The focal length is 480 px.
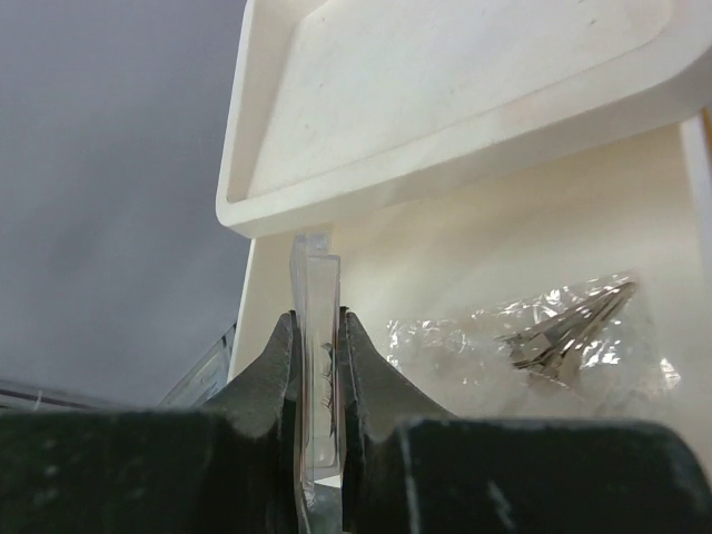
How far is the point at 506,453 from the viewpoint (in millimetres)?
33

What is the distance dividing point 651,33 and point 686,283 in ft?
0.321

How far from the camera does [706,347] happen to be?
0.186 m

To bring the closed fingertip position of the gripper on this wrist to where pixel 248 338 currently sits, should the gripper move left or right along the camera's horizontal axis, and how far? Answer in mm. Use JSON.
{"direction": "left", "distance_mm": 56}

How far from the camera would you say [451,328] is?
260 millimetres

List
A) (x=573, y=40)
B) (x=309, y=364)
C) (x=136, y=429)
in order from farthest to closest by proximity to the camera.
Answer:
(x=573, y=40) → (x=309, y=364) → (x=136, y=429)

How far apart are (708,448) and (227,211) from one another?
261 mm

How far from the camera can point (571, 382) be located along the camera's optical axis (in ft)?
0.693

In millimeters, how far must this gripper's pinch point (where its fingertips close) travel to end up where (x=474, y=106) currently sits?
116

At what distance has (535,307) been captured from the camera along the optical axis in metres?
0.235

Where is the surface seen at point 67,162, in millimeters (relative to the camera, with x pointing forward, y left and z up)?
(476, 298, 107)

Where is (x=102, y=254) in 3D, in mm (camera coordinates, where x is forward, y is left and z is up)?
(561, 305, 15)

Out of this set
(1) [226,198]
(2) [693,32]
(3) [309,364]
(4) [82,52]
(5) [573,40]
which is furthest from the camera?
(4) [82,52]

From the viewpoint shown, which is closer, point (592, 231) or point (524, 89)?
point (524, 89)

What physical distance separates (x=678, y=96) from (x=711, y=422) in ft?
0.374

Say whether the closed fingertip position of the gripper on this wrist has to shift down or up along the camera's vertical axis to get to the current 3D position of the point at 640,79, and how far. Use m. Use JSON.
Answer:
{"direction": "up", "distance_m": 0.073}

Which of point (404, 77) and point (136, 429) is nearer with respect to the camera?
point (136, 429)

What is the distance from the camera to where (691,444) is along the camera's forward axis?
17.8cm

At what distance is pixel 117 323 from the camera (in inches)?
25.19

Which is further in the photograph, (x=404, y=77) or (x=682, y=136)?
(x=404, y=77)

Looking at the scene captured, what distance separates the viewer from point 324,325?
0.123 m

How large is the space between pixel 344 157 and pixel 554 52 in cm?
10.8

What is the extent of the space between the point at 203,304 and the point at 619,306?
0.565 m

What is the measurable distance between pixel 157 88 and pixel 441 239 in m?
0.338

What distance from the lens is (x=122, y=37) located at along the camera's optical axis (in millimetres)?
422

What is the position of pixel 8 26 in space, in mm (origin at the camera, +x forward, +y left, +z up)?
(387, 294, 204)

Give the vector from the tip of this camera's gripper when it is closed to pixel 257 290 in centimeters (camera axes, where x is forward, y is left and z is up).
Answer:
(15.4, 5.2, 0.2)
